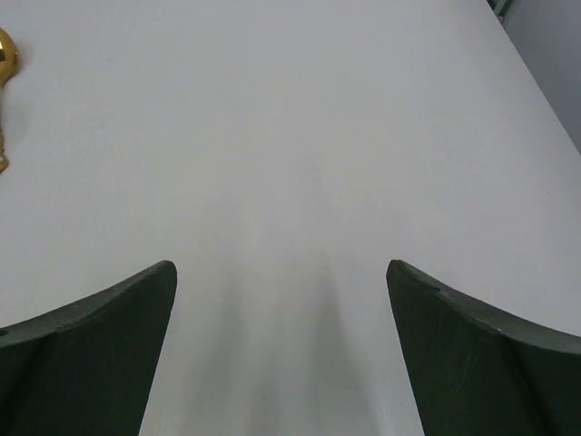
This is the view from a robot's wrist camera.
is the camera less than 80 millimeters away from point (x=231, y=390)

Nope

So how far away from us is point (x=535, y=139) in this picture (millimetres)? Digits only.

302

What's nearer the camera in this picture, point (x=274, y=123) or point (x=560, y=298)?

point (x=560, y=298)

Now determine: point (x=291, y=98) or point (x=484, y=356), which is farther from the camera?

point (x=291, y=98)

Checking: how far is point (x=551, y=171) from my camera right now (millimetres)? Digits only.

285

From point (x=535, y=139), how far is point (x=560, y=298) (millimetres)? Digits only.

145

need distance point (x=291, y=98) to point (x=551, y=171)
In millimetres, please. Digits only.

223

